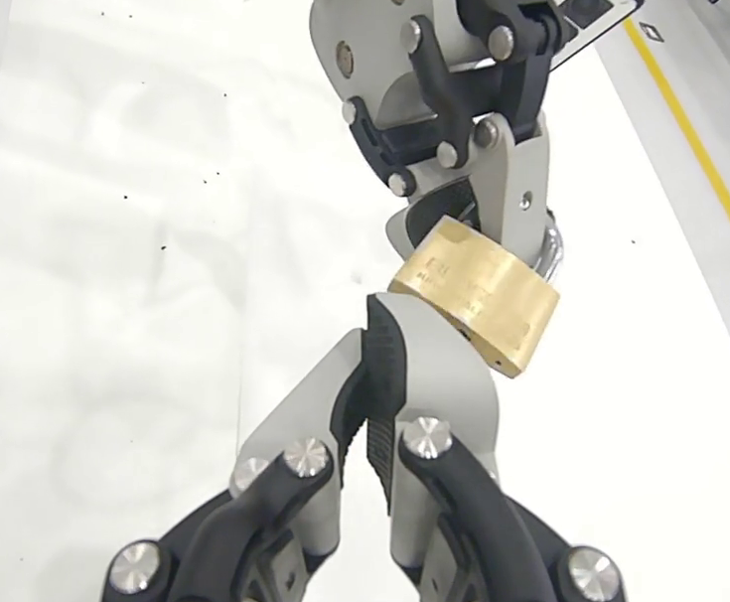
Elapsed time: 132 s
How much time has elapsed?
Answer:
132 seconds have elapsed.
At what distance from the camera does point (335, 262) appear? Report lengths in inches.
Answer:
13.4
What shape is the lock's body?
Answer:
The lock's body is a rectangular block.
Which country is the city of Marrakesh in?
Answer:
Morocco
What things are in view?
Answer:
Two robot grippers, a padlock, a white surface, the floor
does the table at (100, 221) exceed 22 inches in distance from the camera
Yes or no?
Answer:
No
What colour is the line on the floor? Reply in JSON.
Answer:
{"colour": "yellow"}
